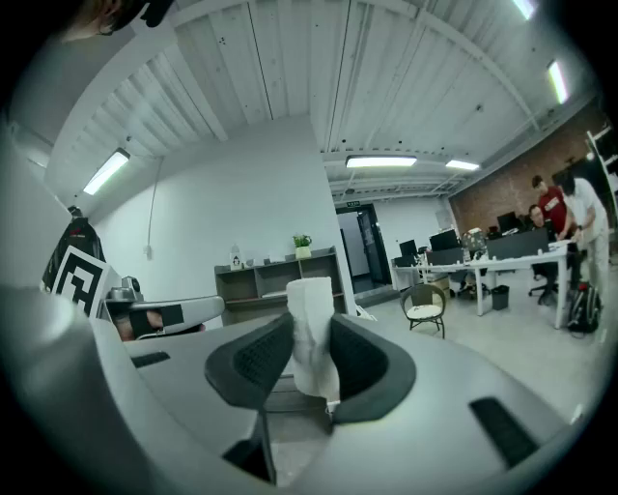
what depth is the spot at (390, 211) at
Don't use digits.
Answer: three hundred eighty-five centimetres
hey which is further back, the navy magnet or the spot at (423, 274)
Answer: no navy magnet in view
